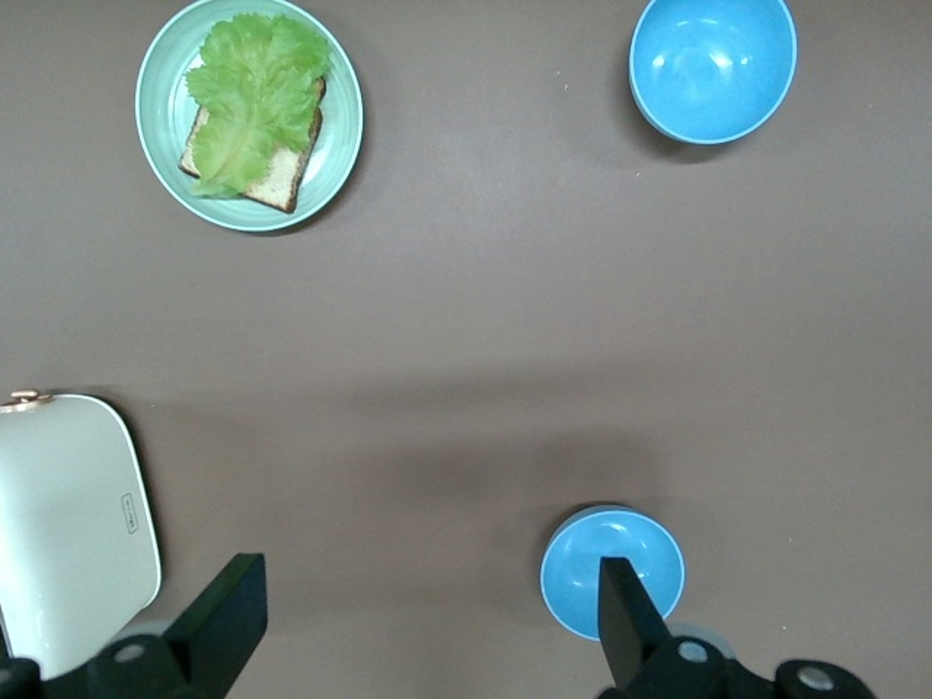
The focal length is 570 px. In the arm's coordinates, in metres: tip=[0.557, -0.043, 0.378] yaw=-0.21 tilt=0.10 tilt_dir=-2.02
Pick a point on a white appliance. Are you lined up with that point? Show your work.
White appliance: at (66, 532)
Spot straight below the gripper: (469, 347)
Gap right in the image ≈ -0.321 m
Gap up in the image ≈ -0.123 m
Image right, in the arm's axes = (cos(yaw), sin(yaw)) = (cos(-0.21), sin(-0.21)) = (0.978, -0.208)
Image up, in the arm's axes = (-sin(yaw), cos(yaw)) = (0.208, 0.978)
Move = gap right · image right + gap up · image up = -0.321 · (0.978, -0.208) + (-0.123) · (0.208, 0.978) = (-0.340, -0.054) m
New position = tip + move = (0.557, -0.043) + (-0.340, -0.054) = (0.217, -0.097) m
Distance to move = √((-0.340)² + (-0.054)²) = 0.344 m
Lined up (within 0.02 m)? 0.344 ≥ 0.02, so no
